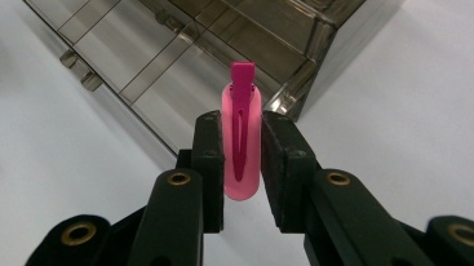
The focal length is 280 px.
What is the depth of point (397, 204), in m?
0.171
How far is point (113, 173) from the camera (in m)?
0.199
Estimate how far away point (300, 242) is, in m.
0.170
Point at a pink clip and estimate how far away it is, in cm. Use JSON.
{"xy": [240, 97], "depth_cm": 9.5}
